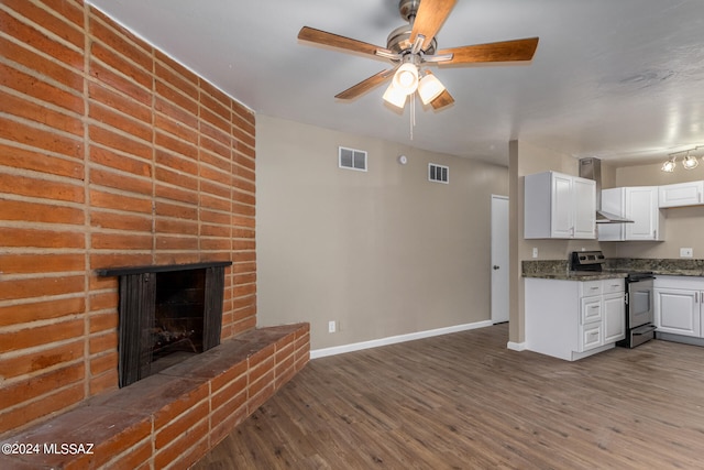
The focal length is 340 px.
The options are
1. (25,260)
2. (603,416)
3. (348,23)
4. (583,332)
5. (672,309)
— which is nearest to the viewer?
(25,260)

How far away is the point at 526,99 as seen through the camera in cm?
289

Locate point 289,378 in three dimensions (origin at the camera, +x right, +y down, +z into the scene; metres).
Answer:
(-0.57, 1.31, 3.07)

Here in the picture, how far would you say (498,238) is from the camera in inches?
209

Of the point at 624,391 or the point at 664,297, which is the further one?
the point at 664,297

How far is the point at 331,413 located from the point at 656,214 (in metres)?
5.20

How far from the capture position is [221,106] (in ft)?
9.21

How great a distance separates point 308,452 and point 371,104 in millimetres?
2722

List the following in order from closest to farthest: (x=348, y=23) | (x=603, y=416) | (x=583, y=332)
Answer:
(x=348, y=23) < (x=603, y=416) < (x=583, y=332)

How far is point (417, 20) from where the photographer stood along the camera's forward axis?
138 cm

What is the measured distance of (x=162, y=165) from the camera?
7.19 feet

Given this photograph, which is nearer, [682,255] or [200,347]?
[200,347]

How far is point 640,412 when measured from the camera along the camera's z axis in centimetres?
249

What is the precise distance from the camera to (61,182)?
159cm

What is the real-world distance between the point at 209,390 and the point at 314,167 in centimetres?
238

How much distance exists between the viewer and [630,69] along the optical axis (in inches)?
93.2

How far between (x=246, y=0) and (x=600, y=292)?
4.32 meters

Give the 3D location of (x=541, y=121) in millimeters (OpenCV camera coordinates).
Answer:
(1919, -1146, 3404)

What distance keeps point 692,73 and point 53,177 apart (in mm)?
3999

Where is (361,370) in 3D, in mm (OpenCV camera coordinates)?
(92, 1329, 3307)

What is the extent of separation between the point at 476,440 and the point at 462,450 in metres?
0.16

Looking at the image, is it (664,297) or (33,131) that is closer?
(33,131)

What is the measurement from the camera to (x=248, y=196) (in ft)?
10.5
